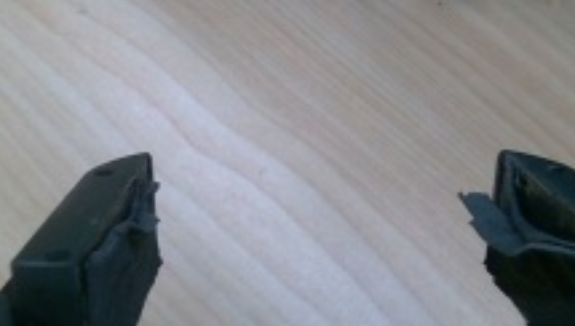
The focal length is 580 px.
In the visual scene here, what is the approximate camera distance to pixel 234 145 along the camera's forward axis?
19.7cm

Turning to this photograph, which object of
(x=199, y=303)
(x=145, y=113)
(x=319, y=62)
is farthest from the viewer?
(x=319, y=62)

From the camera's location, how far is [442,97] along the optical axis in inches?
9.14

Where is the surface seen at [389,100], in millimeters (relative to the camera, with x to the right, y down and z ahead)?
(39, -24, 225)

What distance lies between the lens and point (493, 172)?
220 mm

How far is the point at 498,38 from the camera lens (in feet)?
0.849

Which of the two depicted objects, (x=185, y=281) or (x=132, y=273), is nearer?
(x=132, y=273)

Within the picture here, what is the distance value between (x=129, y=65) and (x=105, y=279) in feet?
0.473

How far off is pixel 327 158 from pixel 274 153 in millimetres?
19

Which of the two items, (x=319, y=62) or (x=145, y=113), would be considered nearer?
(x=145, y=113)

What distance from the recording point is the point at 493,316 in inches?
7.42

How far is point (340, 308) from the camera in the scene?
0.177 metres

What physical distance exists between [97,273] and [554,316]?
2.41 inches

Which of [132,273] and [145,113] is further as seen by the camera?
[145,113]

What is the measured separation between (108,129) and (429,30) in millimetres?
142

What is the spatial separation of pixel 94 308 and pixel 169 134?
0.128 m

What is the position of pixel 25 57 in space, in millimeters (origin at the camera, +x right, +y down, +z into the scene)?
(-90, -36, 196)

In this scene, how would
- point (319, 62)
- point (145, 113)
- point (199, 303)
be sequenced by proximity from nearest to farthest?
point (199, 303)
point (145, 113)
point (319, 62)

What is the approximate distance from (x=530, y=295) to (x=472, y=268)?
11.5cm

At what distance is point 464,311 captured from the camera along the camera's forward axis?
0.613ft

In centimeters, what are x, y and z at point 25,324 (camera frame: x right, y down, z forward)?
(-3.0, 1.9, 6.7)

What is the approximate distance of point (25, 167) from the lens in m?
0.176

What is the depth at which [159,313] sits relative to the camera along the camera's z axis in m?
0.163
